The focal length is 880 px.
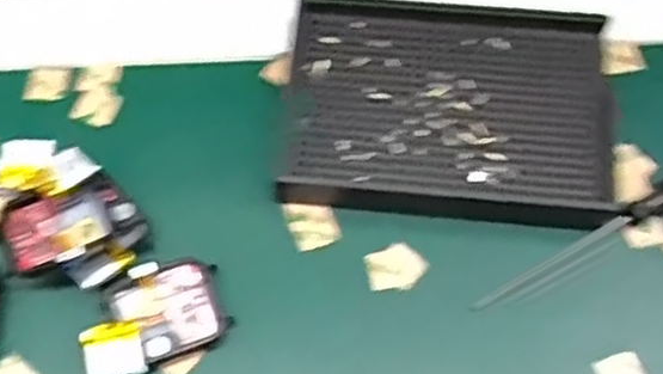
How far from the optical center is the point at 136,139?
38.7 cm

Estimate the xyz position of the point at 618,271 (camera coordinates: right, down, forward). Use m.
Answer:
(0.115, 0.034, 0.362)

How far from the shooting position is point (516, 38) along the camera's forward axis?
0.388 m

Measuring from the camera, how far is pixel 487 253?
370mm

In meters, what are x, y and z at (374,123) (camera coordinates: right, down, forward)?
(0.018, -0.027, 0.373)

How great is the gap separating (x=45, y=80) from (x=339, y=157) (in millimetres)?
141

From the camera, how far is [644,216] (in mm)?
368

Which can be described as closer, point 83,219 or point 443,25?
point 83,219

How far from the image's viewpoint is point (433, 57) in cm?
38.4

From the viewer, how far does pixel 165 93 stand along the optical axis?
393mm

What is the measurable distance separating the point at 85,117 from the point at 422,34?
0.155 metres

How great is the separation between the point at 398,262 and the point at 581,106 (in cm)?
10.2

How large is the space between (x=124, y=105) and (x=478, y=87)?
0.511 feet

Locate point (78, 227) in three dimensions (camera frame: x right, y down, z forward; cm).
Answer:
(-10.3, 1.6, 35.2)

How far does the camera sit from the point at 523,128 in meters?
0.374

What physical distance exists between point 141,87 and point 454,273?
16.0 centimetres

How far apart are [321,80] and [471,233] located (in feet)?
0.298

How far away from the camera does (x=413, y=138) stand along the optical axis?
0.369 m

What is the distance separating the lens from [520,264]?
36.7 cm

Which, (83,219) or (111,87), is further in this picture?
(111,87)
